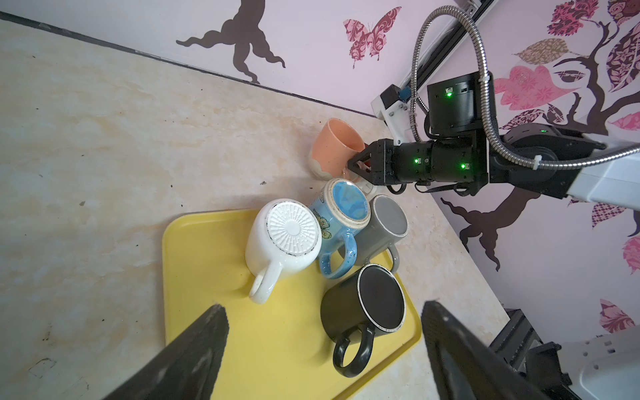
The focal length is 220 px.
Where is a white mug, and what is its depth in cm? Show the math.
Pixel: (285, 236)
Edge pixels: (248, 267), (312, 214)
Span in the image = √((312 - 248)² + (267 - 214)²) = 83 px
Actual span ≈ 11.1 cm
Depth = focal length · actual span / span in the image = 220 · 11.1 / 83 = 29.4 cm
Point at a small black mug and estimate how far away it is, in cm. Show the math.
Pixel: (363, 304)
Edge pixels: (335, 342), (393, 276)
Span in the image = √((393 - 335)² + (342 - 276)²) = 88 px
Actual span ≈ 11.6 cm
Depth = focal length · actual span / span in the image = 220 · 11.6 / 88 = 29.0 cm
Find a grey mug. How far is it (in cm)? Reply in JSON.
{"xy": [387, 228], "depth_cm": 34.5}
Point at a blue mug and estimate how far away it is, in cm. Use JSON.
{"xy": [341, 210], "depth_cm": 31.2}
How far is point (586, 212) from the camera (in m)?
0.526
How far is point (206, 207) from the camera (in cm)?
34.1
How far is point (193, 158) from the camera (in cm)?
37.7
